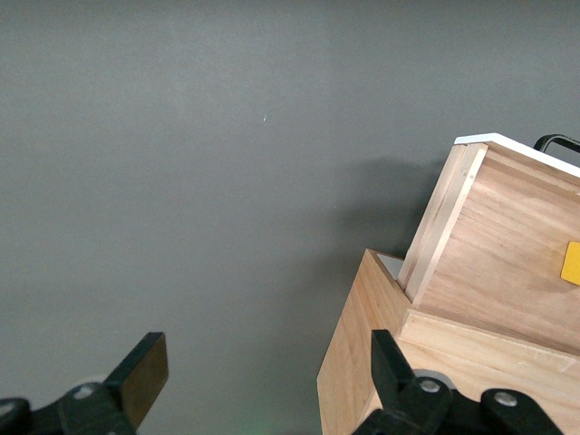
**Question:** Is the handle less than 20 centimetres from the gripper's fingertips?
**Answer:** No

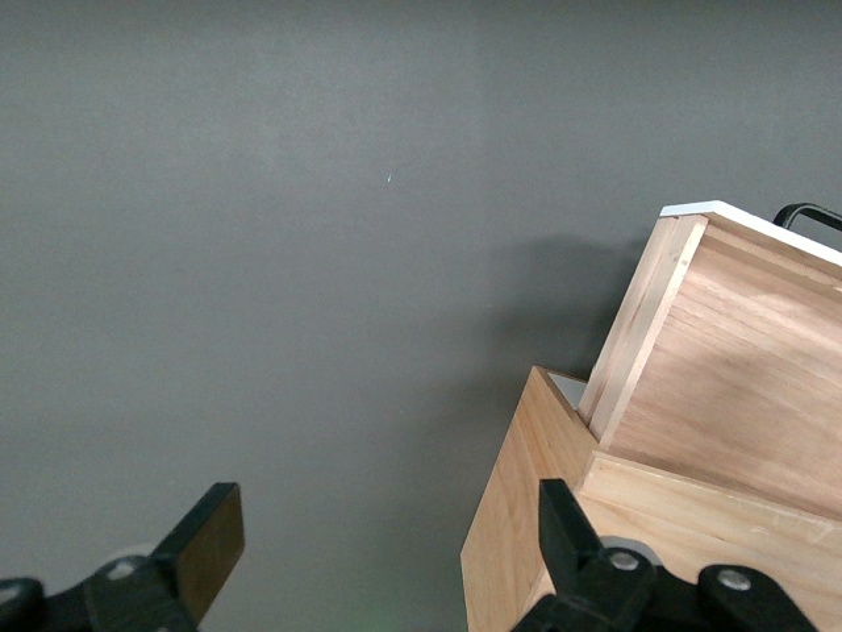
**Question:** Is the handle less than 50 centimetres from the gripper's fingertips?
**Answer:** Yes

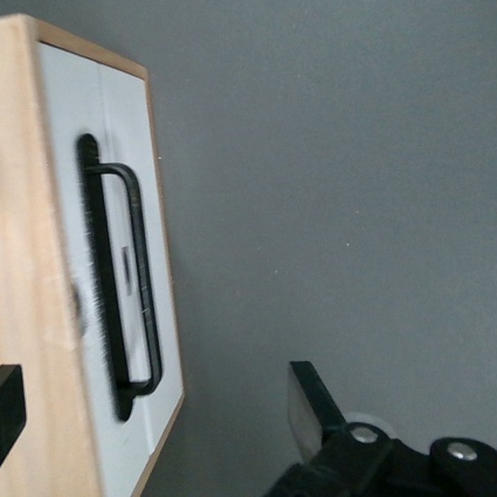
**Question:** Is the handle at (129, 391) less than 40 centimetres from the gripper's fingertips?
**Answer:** Yes

